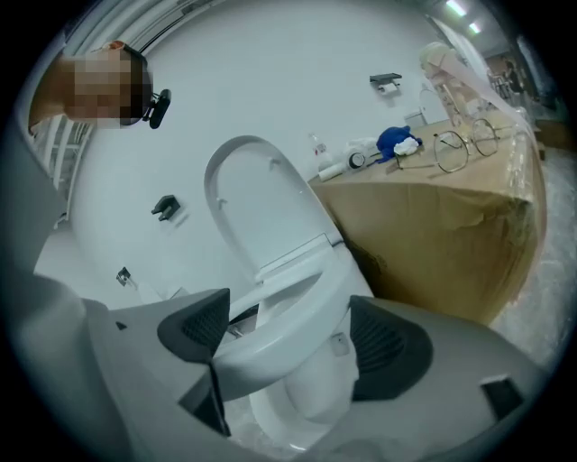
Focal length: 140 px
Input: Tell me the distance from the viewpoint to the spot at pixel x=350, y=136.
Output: About 69.6 cm.
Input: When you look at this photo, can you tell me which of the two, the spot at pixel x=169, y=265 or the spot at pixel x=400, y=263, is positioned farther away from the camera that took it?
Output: The spot at pixel x=169, y=265.
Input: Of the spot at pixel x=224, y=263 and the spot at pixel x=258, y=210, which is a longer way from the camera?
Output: The spot at pixel x=224, y=263.
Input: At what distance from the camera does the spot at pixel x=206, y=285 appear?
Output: About 91.7 cm.
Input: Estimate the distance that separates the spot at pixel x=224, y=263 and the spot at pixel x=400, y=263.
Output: About 94.6 cm.
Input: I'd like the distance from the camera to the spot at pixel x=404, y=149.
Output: About 22.3 cm.
